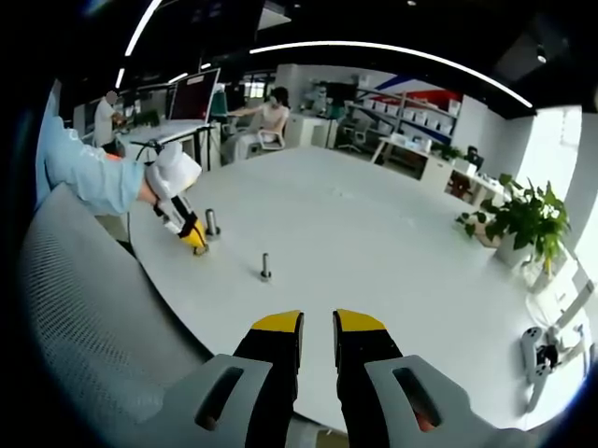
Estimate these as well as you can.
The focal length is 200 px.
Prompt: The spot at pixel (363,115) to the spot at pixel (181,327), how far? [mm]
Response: It's about 5895 millimeters.

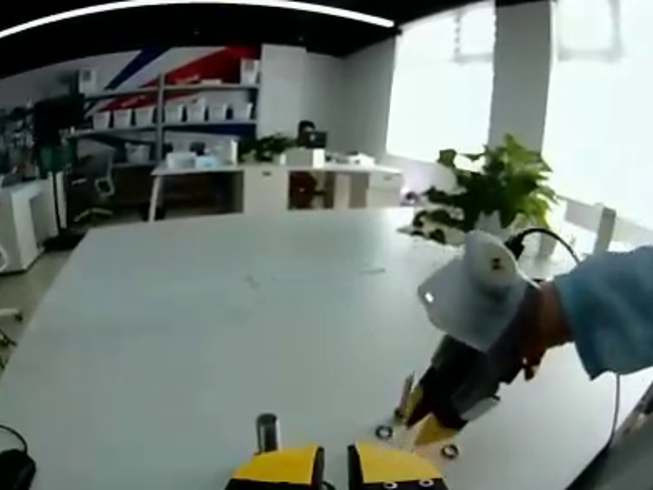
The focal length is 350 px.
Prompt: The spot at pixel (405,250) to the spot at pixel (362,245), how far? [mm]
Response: It's about 120 millimeters.

